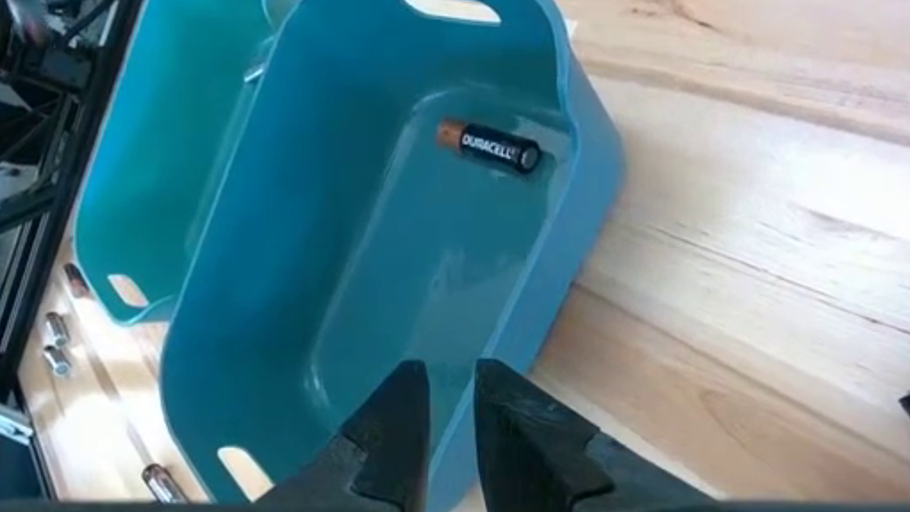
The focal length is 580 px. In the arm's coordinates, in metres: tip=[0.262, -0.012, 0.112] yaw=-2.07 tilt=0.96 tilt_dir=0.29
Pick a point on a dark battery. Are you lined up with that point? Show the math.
Dark battery: at (491, 147)
Going straight down, the gripper lands at: (677, 411)
Offset right in the image ~ -0.055 m
Offset up in the image ~ 0.109 m
Image right, in the arm's axes = (cos(yaw), sin(yaw)) = (cos(-2.07), sin(-2.07)) = (-0.479, -0.878)
Image up, in the arm's axes = (-sin(yaw), cos(yaw)) = (0.878, -0.479)
Move = offset right * image right + offset up * image up = -0.055 * (-0.479, -0.878) + 0.109 * (0.878, -0.479) = (0.122, -0.004) m
New position = tip + move = (0.262, -0.012) + (0.122, -0.004) = (0.384, -0.016) m
Distance to move = sqrt(0.122**2 + (-0.004)**2) = 0.122 m
Lined up (within 0.02 m)? 0.122 >= 0.02, so no
